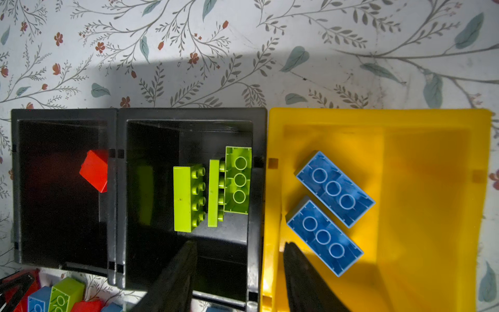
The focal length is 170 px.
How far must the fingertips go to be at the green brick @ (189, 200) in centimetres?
approximately 10.0cm

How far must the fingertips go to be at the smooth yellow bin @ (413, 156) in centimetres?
approximately 14.5cm

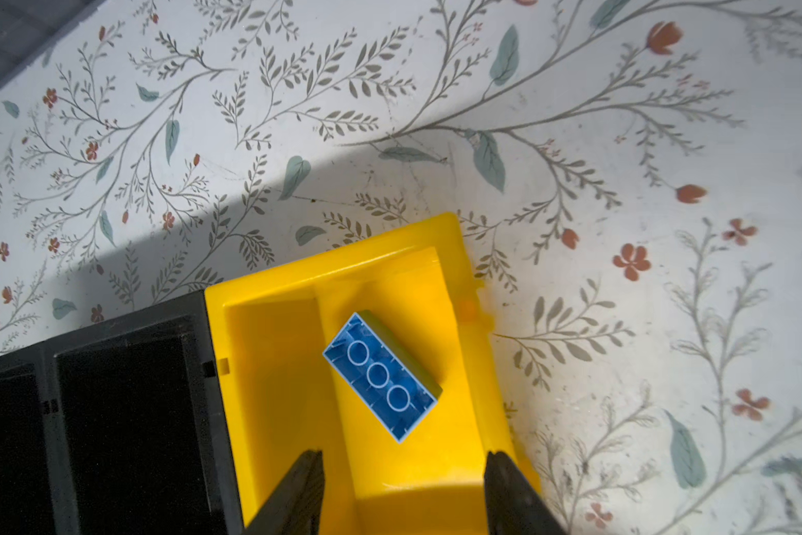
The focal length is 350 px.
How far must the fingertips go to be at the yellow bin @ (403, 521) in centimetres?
approximately 14.0cm

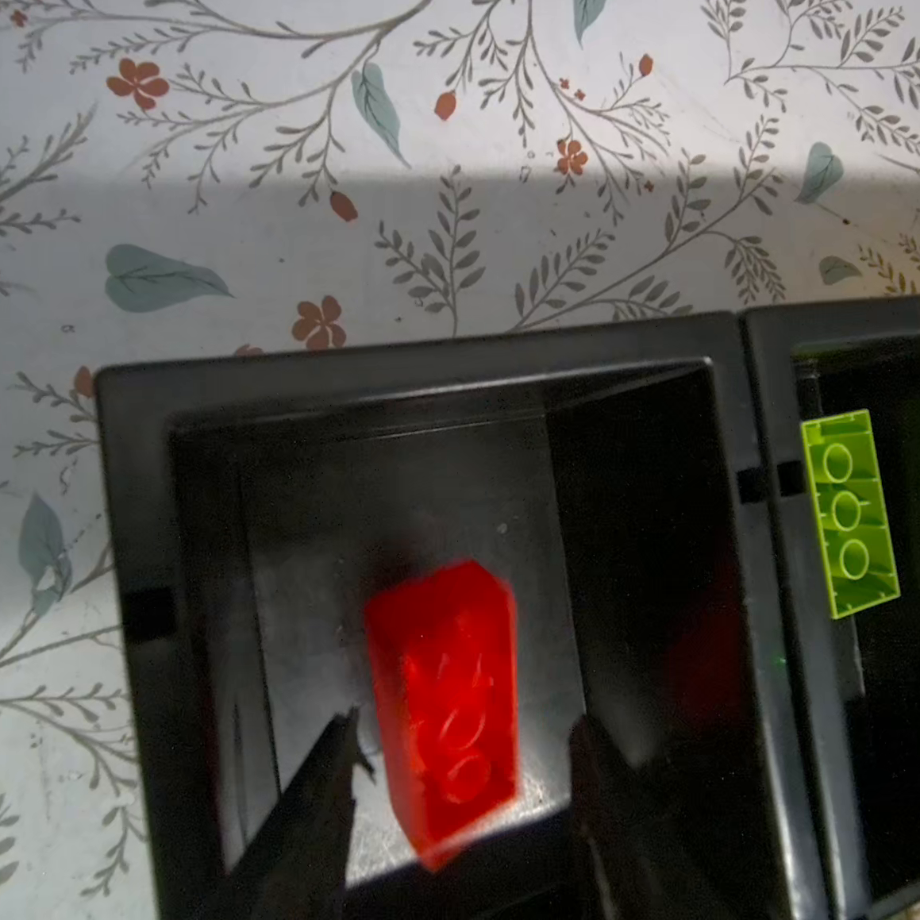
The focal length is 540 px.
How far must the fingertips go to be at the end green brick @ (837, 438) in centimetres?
approximately 17.0cm

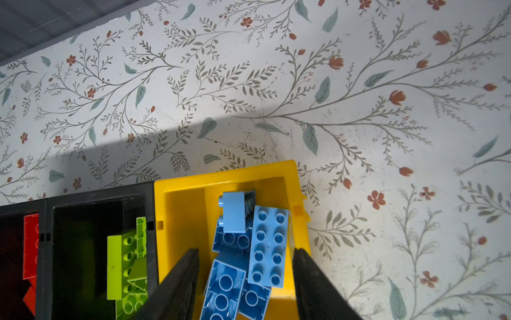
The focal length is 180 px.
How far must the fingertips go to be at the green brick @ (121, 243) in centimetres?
approximately 18.5cm

